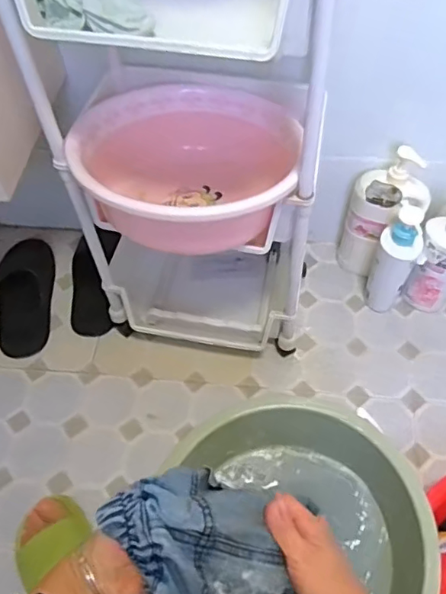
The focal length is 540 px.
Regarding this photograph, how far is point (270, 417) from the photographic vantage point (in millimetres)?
747

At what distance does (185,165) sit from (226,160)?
0.060 m

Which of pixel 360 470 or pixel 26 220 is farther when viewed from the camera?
pixel 26 220

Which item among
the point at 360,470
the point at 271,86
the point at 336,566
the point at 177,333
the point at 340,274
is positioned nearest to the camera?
the point at 336,566

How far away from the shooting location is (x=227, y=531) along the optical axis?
0.444 meters

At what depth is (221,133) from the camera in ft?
2.526

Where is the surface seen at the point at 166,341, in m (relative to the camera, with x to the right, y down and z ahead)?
(-0.110, 0.088, 1.071)

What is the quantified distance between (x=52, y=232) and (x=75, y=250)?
7.1 centimetres

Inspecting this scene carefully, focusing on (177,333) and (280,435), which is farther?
(177,333)

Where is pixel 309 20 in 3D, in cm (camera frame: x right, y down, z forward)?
(8.0, -25.4, 49.1)

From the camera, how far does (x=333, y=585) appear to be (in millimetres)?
445

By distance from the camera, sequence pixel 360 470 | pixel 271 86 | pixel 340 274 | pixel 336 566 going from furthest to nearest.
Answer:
1. pixel 340 274
2. pixel 271 86
3. pixel 360 470
4. pixel 336 566

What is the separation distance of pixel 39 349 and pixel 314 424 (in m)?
0.561

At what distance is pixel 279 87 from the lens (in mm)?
855

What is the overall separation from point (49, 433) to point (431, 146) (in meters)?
0.885

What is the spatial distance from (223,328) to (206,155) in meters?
0.310

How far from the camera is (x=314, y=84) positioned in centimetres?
53.7

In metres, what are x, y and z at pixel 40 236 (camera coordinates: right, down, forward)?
(-0.375, -0.125, 1.138)

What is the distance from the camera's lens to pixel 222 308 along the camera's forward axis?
1084 millimetres

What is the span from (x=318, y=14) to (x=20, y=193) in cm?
89.9

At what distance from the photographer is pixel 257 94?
83.7 centimetres

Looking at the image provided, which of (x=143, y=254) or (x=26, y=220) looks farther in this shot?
(x=26, y=220)

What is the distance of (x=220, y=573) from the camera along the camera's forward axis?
1.461 ft
